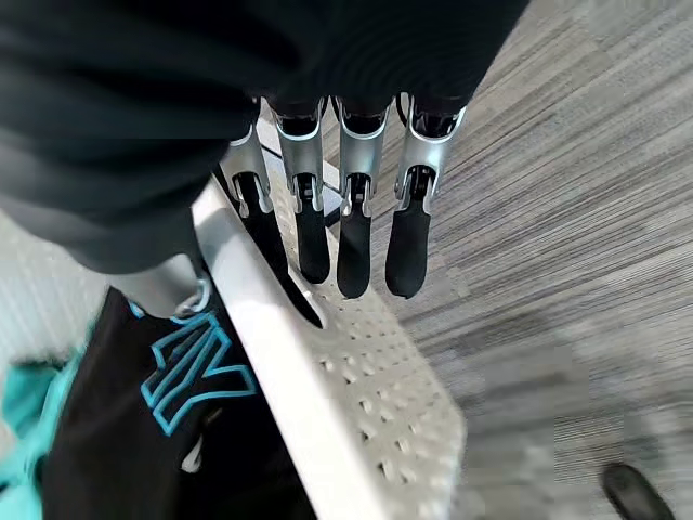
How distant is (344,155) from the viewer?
0.394 feet

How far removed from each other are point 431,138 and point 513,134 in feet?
2.534

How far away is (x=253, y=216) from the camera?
0.128m

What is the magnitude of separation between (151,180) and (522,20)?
1006 millimetres

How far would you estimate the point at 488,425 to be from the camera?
0.699 metres

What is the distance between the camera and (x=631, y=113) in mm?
610

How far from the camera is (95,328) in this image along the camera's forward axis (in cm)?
17.9

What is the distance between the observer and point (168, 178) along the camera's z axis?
6.5 cm

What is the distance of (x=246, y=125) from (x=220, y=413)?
142 mm

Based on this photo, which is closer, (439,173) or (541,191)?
(439,173)

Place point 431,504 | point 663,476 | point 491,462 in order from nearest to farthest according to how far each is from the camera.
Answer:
point 431,504 < point 663,476 < point 491,462

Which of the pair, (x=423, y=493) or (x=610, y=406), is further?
(x=610, y=406)

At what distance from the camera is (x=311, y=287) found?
0.490 feet

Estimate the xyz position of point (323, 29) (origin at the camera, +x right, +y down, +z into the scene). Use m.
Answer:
(-0.001, -0.031, 0.044)

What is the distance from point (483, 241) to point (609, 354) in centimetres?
30.5

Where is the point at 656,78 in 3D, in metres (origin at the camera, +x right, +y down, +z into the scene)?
(0.578, -0.351, 0.590)

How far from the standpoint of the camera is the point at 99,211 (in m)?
0.063

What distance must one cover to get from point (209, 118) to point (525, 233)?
0.775 m

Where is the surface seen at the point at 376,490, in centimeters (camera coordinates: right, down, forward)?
(1.2, 5.4, 8.6)

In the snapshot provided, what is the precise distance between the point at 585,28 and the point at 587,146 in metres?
0.251

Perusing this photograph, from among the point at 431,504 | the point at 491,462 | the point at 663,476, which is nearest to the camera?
the point at 431,504

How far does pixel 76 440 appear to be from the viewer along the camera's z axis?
154 mm
